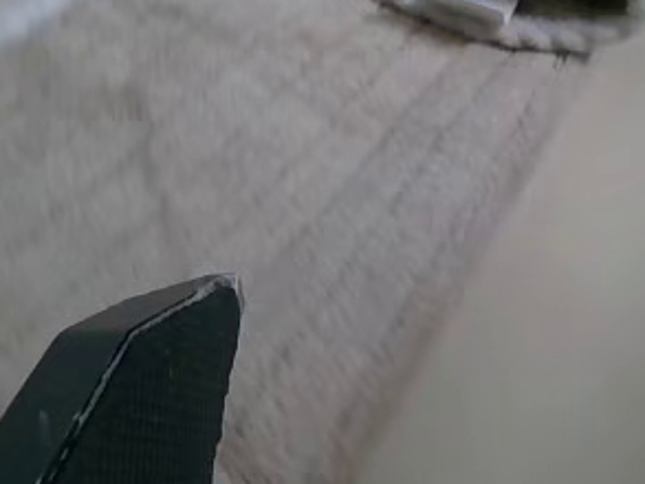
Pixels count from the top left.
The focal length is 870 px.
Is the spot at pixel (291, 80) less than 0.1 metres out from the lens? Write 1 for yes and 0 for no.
0
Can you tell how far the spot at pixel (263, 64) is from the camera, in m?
Around 0.209 metres
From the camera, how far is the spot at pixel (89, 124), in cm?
Around 18.2 centimetres
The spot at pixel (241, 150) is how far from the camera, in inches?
Around 7.4 inches
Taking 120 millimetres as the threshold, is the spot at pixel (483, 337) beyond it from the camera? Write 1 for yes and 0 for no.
1
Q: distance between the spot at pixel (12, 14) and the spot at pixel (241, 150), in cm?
Around 6.0 centimetres
